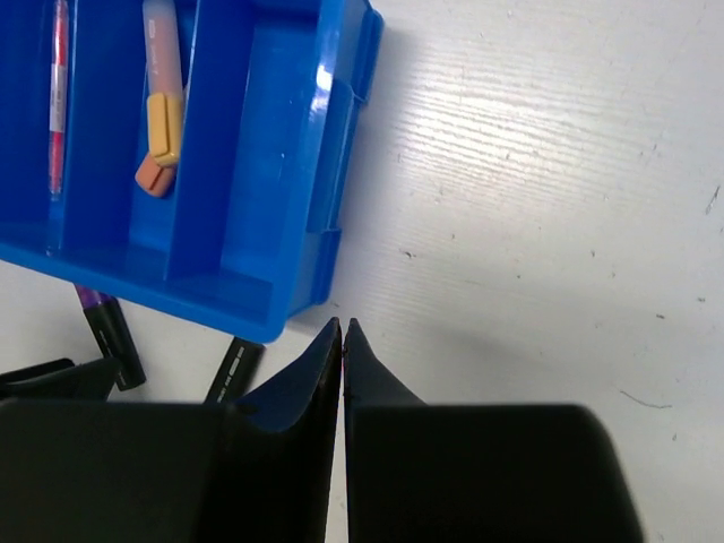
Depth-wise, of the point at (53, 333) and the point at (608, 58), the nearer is the point at (608, 58).
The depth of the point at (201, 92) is 25.5 cm.
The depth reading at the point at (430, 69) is 26.7 cm.
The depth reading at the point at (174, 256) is 26.9 cm.
